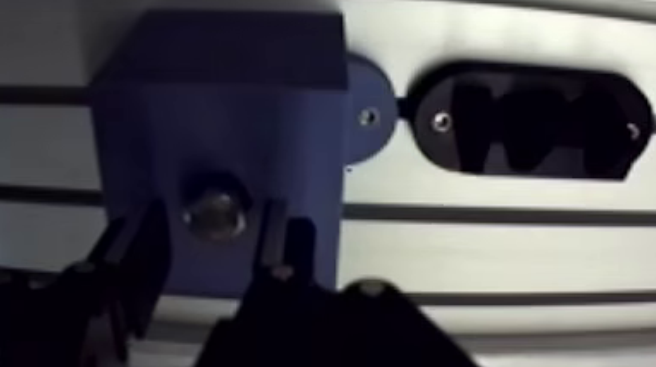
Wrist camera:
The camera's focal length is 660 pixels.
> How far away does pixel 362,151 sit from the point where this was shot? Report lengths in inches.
10.0 in
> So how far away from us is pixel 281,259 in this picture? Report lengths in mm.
149 mm
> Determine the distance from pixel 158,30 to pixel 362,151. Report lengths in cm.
9.1 cm
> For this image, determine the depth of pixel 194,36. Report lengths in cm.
21.1 cm
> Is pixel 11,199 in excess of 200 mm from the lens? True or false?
True
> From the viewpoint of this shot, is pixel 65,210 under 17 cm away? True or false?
False
